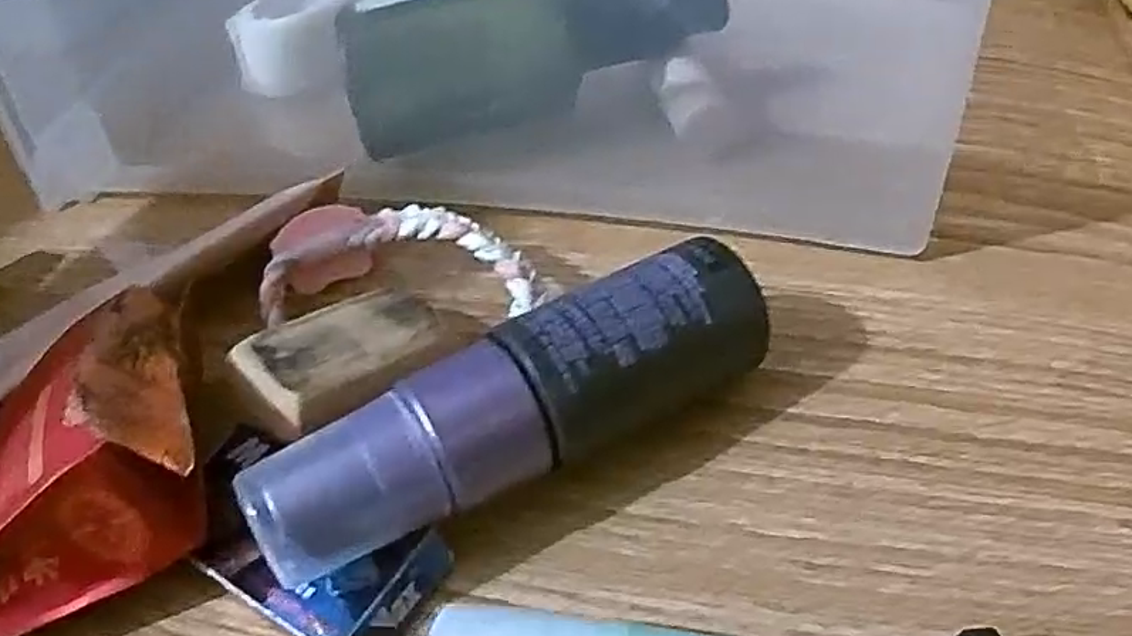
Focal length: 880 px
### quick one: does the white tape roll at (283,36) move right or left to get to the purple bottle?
right

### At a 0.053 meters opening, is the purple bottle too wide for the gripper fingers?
no

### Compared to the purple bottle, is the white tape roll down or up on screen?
up

